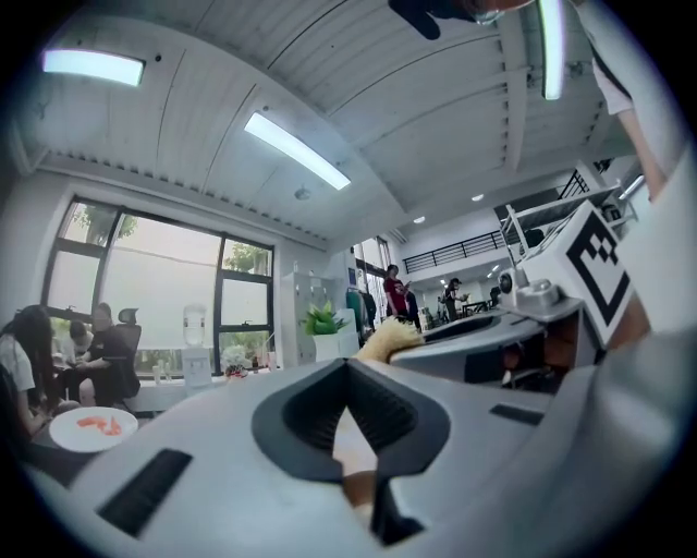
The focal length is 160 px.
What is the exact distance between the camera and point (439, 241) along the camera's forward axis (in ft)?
16.29

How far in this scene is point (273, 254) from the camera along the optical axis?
2987 millimetres

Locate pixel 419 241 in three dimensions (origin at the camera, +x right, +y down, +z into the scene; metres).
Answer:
(2.502, -1.281, 5.234)

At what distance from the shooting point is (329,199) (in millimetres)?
2450

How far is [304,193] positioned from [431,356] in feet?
6.63

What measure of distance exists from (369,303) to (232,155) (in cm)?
380.0

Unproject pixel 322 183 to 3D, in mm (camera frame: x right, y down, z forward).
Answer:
(-327, -1339, 2100)

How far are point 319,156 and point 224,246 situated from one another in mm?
2095

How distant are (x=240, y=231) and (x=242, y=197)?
57.7 cm

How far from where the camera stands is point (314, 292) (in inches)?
104.60

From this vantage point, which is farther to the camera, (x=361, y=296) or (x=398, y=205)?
(x=361, y=296)

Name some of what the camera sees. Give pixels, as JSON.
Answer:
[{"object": "knife", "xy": [352, 436]}]

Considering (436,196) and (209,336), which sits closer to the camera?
(209,336)

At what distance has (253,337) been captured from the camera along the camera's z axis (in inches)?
94.23

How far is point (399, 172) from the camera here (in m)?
2.00

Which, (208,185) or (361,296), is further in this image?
(361,296)

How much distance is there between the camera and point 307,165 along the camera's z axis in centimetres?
139.8

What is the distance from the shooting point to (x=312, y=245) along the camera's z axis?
343.0 cm
